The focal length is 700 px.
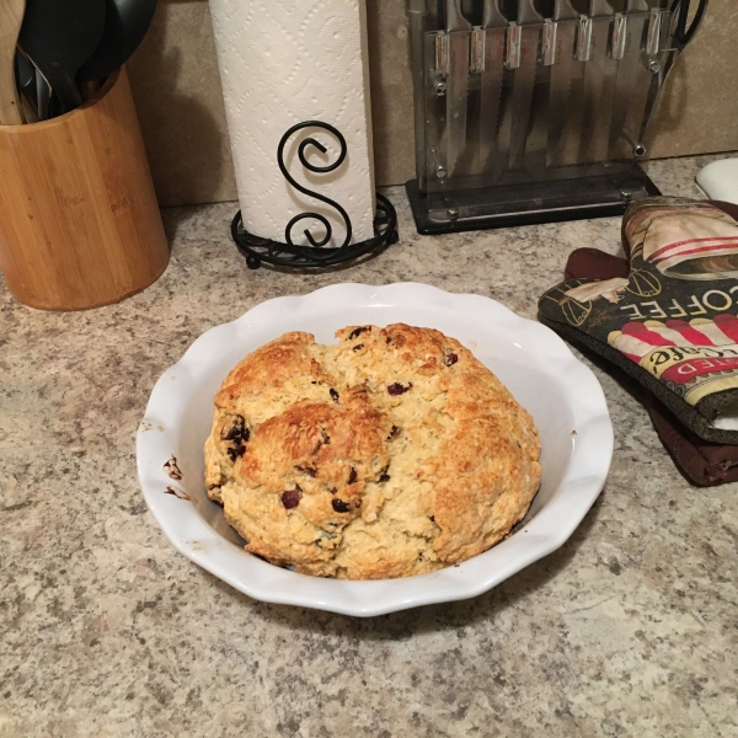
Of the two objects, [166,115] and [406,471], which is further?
[166,115]

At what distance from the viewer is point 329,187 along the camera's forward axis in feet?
3.01

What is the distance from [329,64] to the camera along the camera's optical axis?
82 centimetres

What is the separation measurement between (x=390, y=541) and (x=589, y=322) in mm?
359

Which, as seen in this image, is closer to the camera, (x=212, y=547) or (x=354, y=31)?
(x=212, y=547)

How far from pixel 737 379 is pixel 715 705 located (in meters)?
0.27

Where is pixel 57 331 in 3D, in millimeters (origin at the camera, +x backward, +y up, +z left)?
(-893, 48, 396)

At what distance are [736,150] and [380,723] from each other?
107 cm

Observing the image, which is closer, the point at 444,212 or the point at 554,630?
the point at 554,630

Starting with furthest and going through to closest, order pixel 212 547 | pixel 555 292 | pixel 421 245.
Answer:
pixel 421 245, pixel 555 292, pixel 212 547

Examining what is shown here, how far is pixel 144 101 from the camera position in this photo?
1007mm

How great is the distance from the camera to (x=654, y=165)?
1135 mm

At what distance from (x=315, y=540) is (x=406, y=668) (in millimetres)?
122

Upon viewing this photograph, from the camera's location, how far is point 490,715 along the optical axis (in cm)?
50

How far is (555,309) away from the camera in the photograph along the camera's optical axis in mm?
779

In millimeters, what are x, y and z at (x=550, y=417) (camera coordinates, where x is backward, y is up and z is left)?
(-613, -42, -158)

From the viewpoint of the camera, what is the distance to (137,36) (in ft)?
2.57

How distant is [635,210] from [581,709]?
60 cm

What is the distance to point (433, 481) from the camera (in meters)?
0.53

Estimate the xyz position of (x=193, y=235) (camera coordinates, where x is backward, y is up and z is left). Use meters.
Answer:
(-1.05, 0.20, 0.26)

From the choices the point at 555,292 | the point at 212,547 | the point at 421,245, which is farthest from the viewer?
the point at 421,245

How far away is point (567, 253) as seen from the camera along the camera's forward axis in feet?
3.17

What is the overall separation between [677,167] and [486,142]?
1.20ft
